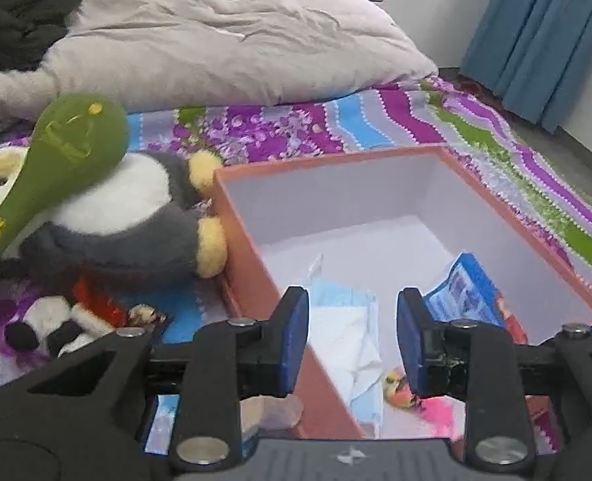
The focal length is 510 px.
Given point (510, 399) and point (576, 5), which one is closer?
point (510, 399)

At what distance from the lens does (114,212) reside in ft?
1.525

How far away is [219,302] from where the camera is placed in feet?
1.753

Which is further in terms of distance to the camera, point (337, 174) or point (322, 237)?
point (322, 237)

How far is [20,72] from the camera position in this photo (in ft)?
1.966

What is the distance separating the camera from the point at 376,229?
664 millimetres

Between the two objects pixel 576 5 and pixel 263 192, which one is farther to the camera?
pixel 576 5

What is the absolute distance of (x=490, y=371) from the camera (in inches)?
3.23

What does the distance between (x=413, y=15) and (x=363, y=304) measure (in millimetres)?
1880

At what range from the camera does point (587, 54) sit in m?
1.963

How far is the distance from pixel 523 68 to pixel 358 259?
199.2cm

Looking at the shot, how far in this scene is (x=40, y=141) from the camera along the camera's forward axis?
44.5cm

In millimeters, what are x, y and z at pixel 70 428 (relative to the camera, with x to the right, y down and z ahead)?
(-33, 28, 65)

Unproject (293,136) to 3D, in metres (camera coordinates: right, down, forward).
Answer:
(-0.004, -0.159, 0.766)

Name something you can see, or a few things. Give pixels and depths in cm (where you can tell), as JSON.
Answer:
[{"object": "orange box", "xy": [327, 162], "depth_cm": 57.0}, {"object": "long green plush stick", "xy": [16, 231], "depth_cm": 42.2}, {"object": "blue packet", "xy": [466, 285], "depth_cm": 50.9}, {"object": "grey duvet", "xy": [233, 28]}, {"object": "light blue soft pack", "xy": [354, 332], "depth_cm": 50.5}]

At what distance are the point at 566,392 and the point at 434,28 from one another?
2.398 metres

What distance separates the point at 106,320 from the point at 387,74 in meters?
0.758

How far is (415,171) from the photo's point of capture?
0.643 metres
